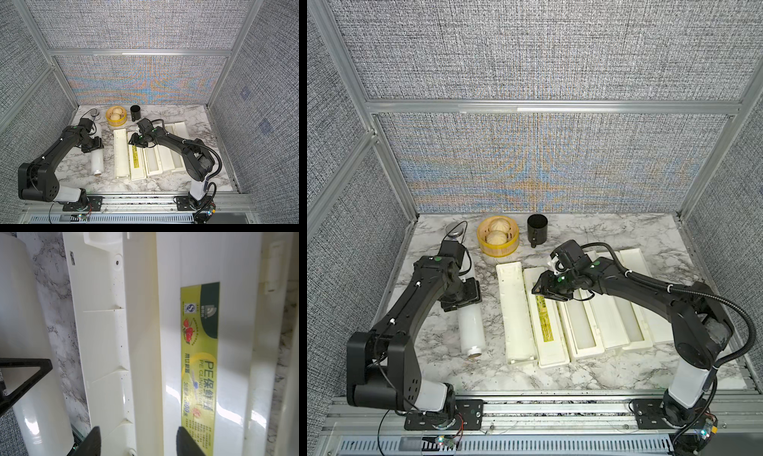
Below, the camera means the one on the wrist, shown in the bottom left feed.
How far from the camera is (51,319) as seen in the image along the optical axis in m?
0.37

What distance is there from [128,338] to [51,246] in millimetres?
314

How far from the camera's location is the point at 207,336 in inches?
5.07

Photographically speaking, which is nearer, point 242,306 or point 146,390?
point 242,306

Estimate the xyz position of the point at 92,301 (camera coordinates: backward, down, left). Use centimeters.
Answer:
(-19.7, -5.0, 7.3)

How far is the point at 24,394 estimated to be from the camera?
0.20 metres

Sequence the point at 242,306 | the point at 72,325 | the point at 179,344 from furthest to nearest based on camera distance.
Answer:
the point at 72,325, the point at 179,344, the point at 242,306

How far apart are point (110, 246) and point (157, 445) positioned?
228mm

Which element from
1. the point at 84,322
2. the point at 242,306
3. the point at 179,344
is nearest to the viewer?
the point at 242,306

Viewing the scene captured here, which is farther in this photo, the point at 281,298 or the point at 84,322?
the point at 84,322

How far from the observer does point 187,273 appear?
128 millimetres

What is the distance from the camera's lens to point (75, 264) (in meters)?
0.18

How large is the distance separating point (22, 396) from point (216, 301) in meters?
0.26

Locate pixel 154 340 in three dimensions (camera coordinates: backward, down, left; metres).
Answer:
(-0.150, -0.003, -0.004)

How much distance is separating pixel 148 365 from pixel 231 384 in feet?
0.23

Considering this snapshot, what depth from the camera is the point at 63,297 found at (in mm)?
317

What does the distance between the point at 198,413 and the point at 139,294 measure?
11.3 centimetres

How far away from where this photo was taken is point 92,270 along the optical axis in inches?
7.67

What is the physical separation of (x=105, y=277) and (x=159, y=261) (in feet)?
0.34

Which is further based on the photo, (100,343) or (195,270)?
(100,343)

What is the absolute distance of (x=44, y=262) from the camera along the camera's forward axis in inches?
13.36

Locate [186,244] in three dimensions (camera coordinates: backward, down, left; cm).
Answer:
(-12.4, -7.1, -2.8)

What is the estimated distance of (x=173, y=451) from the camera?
0.17 m
